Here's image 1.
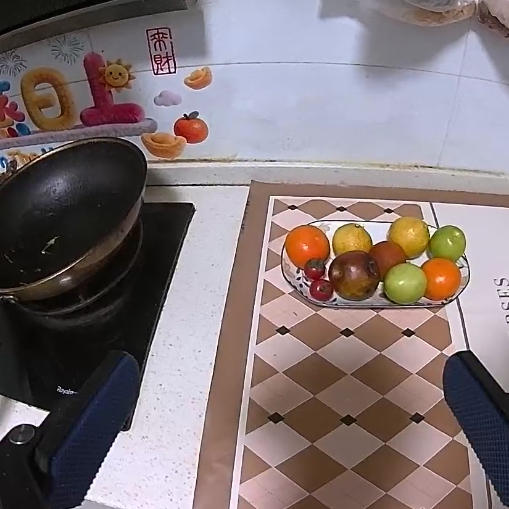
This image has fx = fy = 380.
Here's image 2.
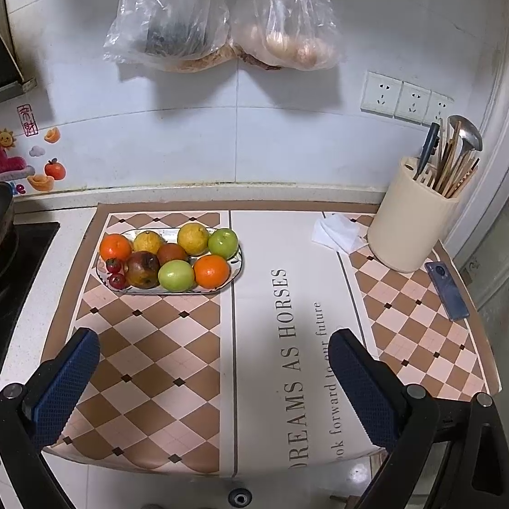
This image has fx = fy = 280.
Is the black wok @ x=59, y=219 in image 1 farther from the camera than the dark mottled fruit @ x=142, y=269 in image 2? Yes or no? yes
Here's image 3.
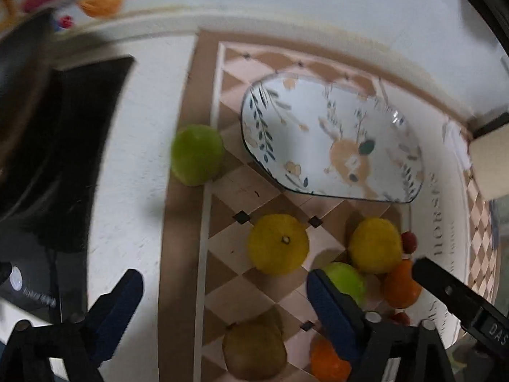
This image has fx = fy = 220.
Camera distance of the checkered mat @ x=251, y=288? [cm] 22.6 centimetres
